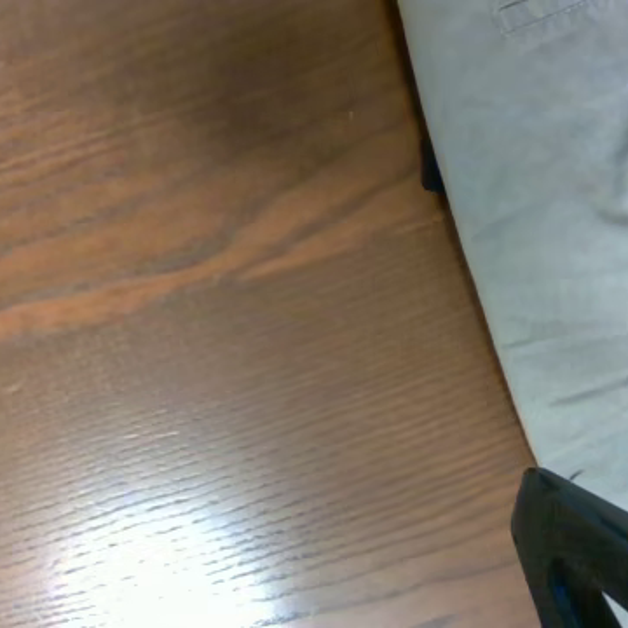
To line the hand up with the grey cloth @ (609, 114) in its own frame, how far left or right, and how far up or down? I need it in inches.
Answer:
Right by 6.0 inches, then up by 2.0 inches
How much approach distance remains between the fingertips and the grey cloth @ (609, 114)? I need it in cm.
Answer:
Approx. 16.9 centimeters
